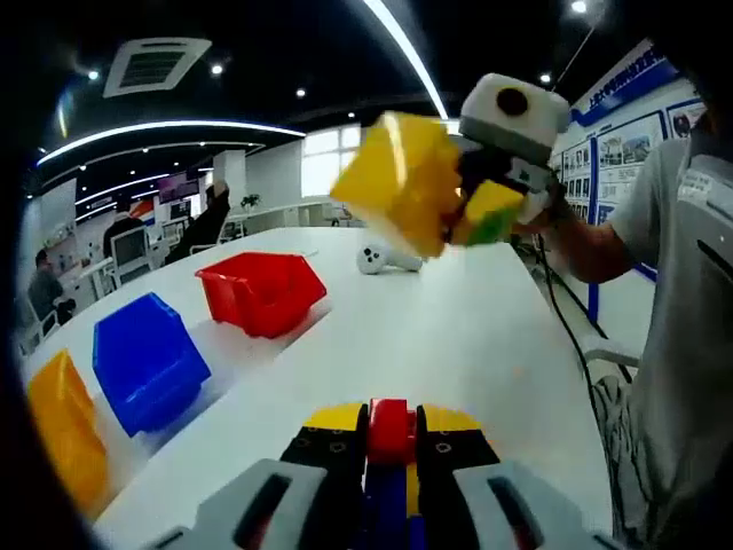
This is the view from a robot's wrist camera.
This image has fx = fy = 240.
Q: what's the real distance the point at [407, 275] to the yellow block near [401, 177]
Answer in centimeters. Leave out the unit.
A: 42.8
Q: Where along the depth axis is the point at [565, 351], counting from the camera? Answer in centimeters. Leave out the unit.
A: 24.2
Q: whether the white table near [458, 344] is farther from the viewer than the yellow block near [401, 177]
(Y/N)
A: Y
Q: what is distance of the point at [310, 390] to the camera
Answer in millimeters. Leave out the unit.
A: 207
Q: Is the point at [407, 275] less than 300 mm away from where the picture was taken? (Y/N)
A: N
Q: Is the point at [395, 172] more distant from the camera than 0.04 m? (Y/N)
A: Y
